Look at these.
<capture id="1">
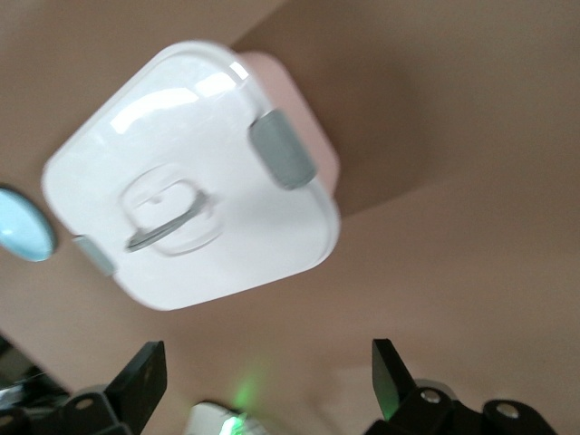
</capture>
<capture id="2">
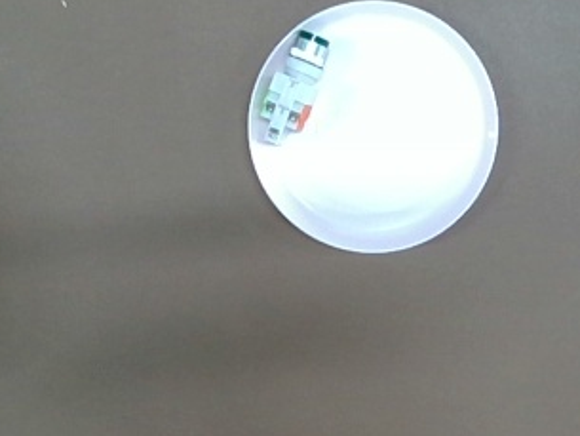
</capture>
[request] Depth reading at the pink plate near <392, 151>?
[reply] Around 56.1cm.
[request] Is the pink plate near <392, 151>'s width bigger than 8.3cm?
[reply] Yes.
